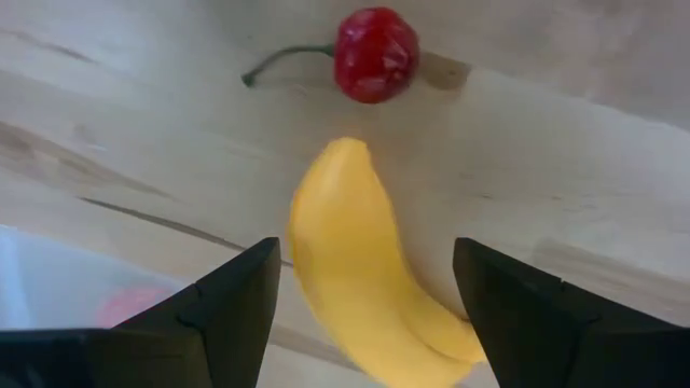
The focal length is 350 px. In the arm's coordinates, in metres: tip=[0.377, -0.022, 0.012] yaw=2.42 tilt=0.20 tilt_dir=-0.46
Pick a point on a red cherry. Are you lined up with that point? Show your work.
Red cherry: pixel (375, 54)
Spot straight below the gripper: (383, 235)
Error right in the image ≈ -0.003 m
Error up in the image ≈ 0.058 m
Image right, in the arm's axes = (cos(yaw), sin(yaw)) = (cos(2.42), sin(2.42)) = (-0.751, 0.661)
Image up, in the arm's axes = (-sin(yaw), cos(yaw)) = (-0.661, -0.751)
Move = error right · image right + error up · image up = -0.003 · (-0.751, 0.661) + 0.058 · (-0.661, -0.751) = (-0.036, -0.046) m
Goal = tip + move = (0.377, -0.022) + (-0.036, -0.046) = (0.341, -0.068) m
Length of the move = √((-0.036)² + (-0.046)²) = 0.058 m
Lined up (within 0.02 m)? 0.058 ≥ 0.02, so no
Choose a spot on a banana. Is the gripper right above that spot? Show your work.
Banana: pixel (361, 269)
Spot straight below the gripper: (383, 235)
Error right in the image ≈ -0.006 m
Error up in the image ≈ -0.011 m
Image right, in the arm's axes = (cos(yaw), sin(yaw)) = (cos(2.42), sin(2.42)) = (-0.751, 0.661)
Image up, in the arm's axes = (-sin(yaw), cos(yaw)) = (-0.661, -0.751)
Move = error right · image right + error up · image up = -0.006 · (-0.751, 0.661) + (-0.011) · (-0.661, -0.751) = (0.012, 0.004) m
Goal = tip + move = (0.377, -0.022) + (0.012, 0.004) = (0.389, -0.018) m
Length of the move = √(0.012² + 0.004²) = 0.013 m
Lined up (within 0.02 m)? 0.013 < 0.02, so yes
